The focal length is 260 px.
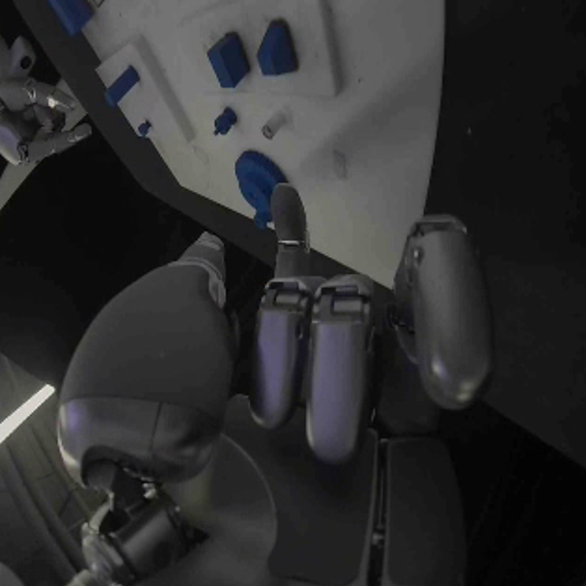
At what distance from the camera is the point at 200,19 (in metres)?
0.110

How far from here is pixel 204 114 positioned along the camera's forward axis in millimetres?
204

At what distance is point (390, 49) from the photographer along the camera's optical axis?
88 mm

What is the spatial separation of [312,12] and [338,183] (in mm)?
106

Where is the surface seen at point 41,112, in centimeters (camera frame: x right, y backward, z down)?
(-32.0, -18.1, -18.2)

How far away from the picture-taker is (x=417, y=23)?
0.241ft

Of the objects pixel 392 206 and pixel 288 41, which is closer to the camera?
pixel 288 41

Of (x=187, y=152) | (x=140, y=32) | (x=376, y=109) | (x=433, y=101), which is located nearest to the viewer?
(x=433, y=101)

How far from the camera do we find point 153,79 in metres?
0.177

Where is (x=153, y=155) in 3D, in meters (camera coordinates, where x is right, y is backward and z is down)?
(-0.254, -0.388, -0.202)

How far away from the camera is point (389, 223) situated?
0.590 ft

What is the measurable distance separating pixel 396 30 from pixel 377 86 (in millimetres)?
27

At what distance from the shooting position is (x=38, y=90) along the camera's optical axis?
0.160m

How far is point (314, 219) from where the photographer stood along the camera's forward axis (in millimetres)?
239

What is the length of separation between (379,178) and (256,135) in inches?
4.12

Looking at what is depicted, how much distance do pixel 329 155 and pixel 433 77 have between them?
8.7 cm

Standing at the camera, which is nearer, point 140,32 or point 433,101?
point 433,101

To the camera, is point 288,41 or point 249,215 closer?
point 288,41

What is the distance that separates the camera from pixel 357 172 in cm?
16.2

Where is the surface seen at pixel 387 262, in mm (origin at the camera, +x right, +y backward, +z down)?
(84, -217, -20)

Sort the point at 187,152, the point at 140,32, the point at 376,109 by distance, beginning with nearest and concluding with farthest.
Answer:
the point at 376,109 → the point at 140,32 → the point at 187,152

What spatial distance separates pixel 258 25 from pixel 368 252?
0.560 feet

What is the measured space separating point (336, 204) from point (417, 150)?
8.7 centimetres
